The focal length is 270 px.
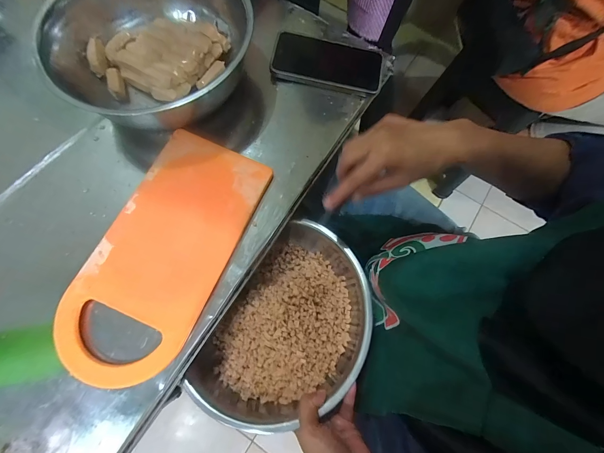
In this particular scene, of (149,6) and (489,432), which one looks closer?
(489,432)

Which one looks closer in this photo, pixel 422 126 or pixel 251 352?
pixel 422 126

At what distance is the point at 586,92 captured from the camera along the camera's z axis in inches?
24.89

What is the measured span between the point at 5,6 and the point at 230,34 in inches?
15.89

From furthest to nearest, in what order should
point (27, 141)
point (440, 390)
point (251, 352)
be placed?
point (27, 141) → point (251, 352) → point (440, 390)

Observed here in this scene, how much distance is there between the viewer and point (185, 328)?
0.311m

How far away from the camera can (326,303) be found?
1.291 feet

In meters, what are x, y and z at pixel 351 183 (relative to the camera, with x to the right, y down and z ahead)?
(0.054, -0.046, 0.296)

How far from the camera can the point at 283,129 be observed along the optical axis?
0.388 meters

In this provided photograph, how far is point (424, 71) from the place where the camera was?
1367 millimetres

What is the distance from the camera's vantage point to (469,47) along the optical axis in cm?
67.8

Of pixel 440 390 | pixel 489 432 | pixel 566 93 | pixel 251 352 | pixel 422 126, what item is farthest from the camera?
pixel 566 93

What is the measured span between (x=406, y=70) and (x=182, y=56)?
1307 mm

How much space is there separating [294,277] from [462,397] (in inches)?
9.84

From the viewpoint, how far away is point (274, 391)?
1.134 ft

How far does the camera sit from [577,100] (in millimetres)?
653

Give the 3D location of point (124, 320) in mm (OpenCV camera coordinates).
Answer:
(-202, 107, 310)

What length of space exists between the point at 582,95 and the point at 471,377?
82.1cm

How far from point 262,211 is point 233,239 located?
0.052 metres

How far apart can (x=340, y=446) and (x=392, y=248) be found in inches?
9.37

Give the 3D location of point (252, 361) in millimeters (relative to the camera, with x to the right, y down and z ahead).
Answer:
(-64, 174, 353)

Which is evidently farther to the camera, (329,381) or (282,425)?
(329,381)

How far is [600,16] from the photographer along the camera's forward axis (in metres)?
0.502
